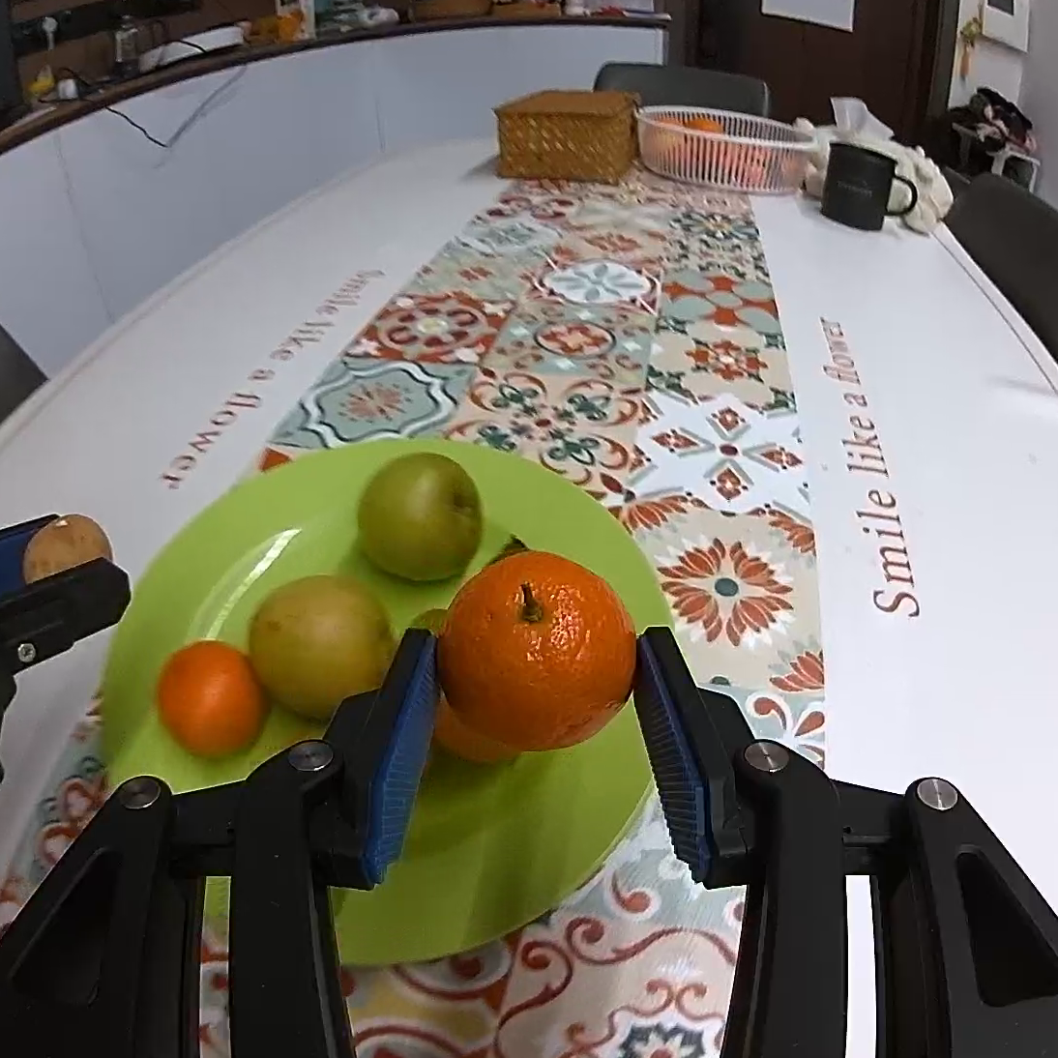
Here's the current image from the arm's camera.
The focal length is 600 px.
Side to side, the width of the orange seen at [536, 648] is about 37 millimetres.
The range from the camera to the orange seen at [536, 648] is 101 millimetres.
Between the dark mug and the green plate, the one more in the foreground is the green plate.
